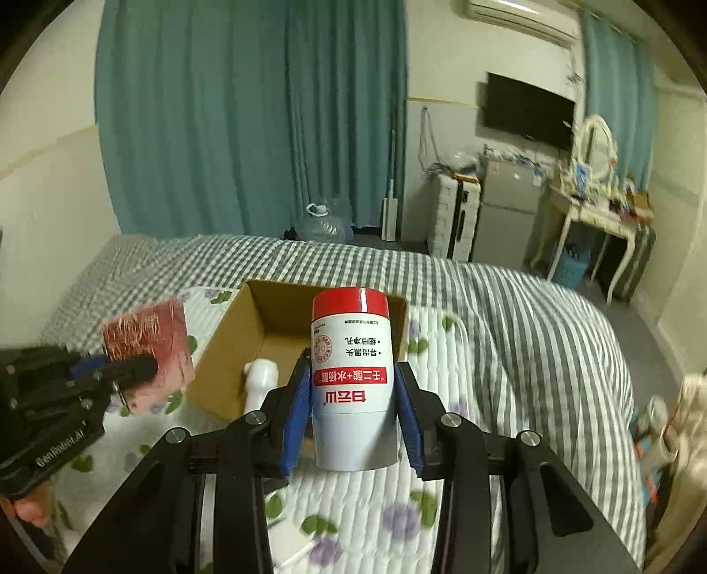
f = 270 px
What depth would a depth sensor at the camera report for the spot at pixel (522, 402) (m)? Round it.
0.3
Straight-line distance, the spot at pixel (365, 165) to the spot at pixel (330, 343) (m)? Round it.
2.2
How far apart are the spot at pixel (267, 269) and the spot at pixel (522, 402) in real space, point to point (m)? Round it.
0.5
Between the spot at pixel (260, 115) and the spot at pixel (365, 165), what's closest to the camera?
spot at pixel (260, 115)
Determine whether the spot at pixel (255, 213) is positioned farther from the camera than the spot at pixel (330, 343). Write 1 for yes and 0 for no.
1
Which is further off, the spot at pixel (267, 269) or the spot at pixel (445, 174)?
spot at pixel (445, 174)
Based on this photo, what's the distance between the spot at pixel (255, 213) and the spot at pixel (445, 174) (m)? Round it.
1.3
